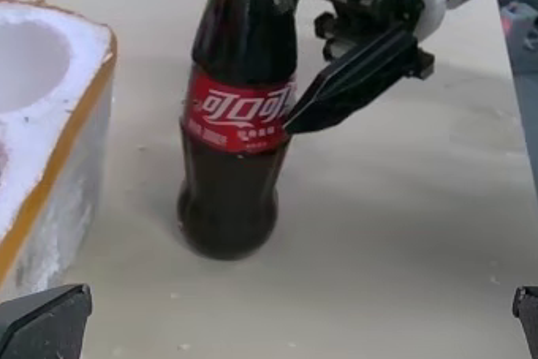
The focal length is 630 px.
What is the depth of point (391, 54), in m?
0.283
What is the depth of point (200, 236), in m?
0.326
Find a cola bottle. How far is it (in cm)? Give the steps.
Pixel: (241, 86)
Endpoints: (193, 65), (293, 77)
Span in pixels = sqrt((293 - 193)^2 + (77 - 65)^2) = 101 px
True span ≈ 4.3 cm
Depth = focal length * true span / span in pixels = 630 * 4.3 / 101 = 26.8 cm
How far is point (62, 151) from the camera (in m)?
0.248
